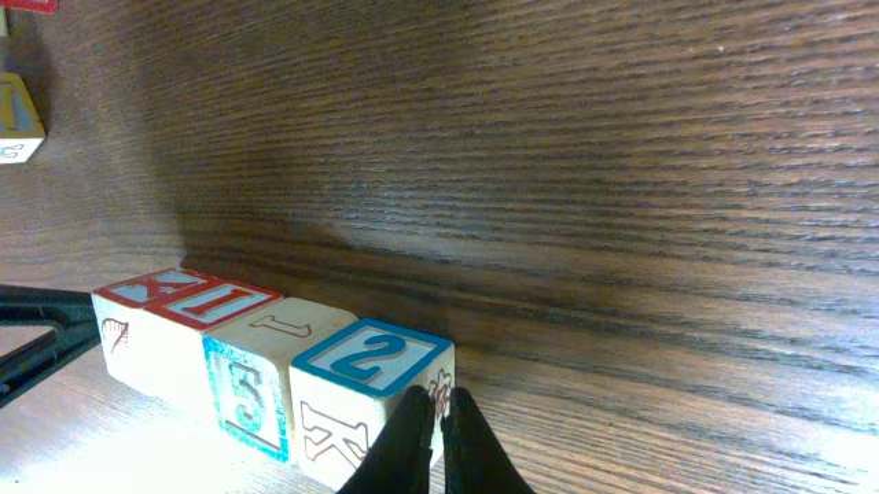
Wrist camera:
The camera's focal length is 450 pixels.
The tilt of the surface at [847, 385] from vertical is 90°.
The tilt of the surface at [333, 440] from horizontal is 1°.
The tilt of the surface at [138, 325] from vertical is 89°.
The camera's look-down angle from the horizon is 57°.
